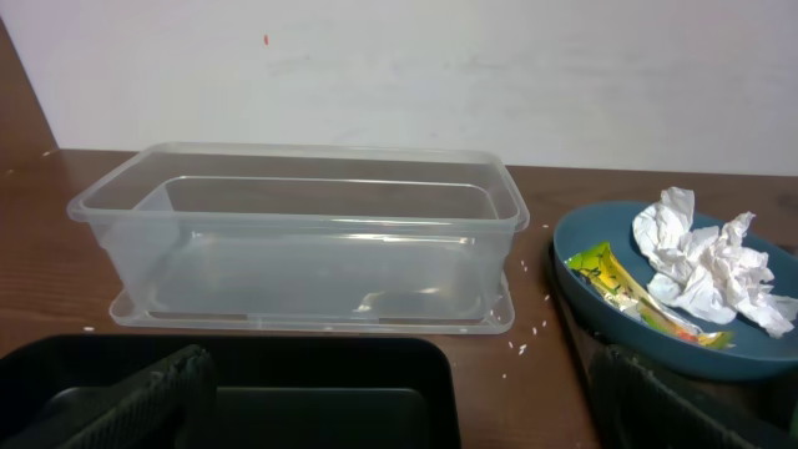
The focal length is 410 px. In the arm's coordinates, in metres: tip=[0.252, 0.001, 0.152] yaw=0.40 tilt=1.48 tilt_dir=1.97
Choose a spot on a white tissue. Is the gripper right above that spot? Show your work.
White tissue: at (713, 272)
Where the gripper would land: below the image
Error right in the image ~ 0.273 m
Error up in the image ~ 0.210 m
Image right, in the arm's axes = (cos(yaw), sin(yaw)) = (cos(0.40), sin(0.40)) = (0.921, 0.389)
Image up, in the arm's axes = (-sin(yaw), cos(yaw)) = (-0.389, 0.921)
Move = error right * image right + error up * image up = 0.273 * (0.921, 0.389) + 0.210 * (-0.389, 0.921) = (0.170, 0.300) m
New position = tip + move = (0.252, 0.001) + (0.170, 0.300) = (0.422, 0.301) m
Distance to move = sqrt(0.170**2 + 0.300**2) = 0.345 m
Lined up (within 0.02 m)? 0.345 >= 0.02, so no
